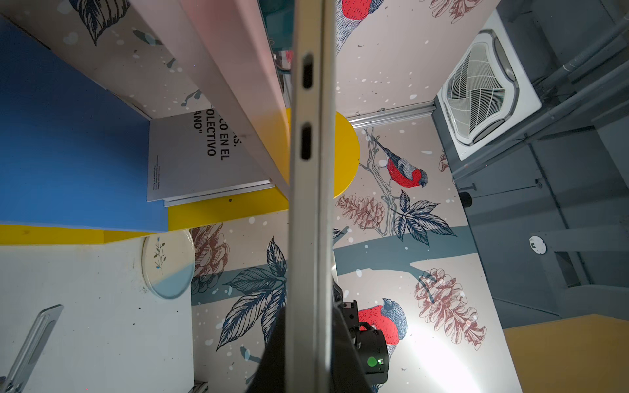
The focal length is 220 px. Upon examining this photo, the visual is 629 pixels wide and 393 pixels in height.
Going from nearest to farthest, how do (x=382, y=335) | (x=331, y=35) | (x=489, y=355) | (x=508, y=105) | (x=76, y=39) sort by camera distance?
(x=331, y=35)
(x=382, y=335)
(x=76, y=39)
(x=489, y=355)
(x=508, y=105)

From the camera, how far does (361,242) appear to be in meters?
0.77

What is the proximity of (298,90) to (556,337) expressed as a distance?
78.72 inches

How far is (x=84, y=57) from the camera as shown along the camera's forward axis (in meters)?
0.47

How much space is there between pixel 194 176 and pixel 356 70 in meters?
0.52

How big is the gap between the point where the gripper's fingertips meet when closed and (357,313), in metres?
0.29

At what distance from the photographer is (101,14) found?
0.42 m

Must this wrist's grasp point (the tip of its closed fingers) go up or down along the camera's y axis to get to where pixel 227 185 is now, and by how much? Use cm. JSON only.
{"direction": "up", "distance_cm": 6.1}

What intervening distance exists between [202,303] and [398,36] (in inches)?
37.96

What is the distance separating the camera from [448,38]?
58.8 cm

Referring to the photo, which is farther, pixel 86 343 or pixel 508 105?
pixel 508 105

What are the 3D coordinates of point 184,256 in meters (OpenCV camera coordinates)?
(-0.389, 0.188, 0.682)

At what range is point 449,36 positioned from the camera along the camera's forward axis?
585 mm

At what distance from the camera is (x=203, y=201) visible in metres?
0.44

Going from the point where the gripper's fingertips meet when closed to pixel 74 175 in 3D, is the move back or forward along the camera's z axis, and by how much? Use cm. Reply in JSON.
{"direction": "forward", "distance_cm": 18.2}

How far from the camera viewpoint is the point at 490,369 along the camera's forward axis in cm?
65.4

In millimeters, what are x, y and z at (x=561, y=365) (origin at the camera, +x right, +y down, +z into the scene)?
(1361, 883, 1198)

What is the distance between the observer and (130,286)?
0.49 m

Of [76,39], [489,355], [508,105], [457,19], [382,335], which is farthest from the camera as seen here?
[508,105]

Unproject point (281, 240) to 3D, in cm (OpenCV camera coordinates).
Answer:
(-10.5, 16.1, 79.1)

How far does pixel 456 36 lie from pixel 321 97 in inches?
29.30

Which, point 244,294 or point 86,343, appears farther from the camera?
point 244,294

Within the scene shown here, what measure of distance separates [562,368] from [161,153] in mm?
2058

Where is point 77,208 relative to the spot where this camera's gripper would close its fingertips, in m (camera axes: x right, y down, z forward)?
(-0.290, -0.031, 0.179)

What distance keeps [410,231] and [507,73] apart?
6.121 feet

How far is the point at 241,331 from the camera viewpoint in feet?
2.40

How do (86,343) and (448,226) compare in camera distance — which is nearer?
(86,343)
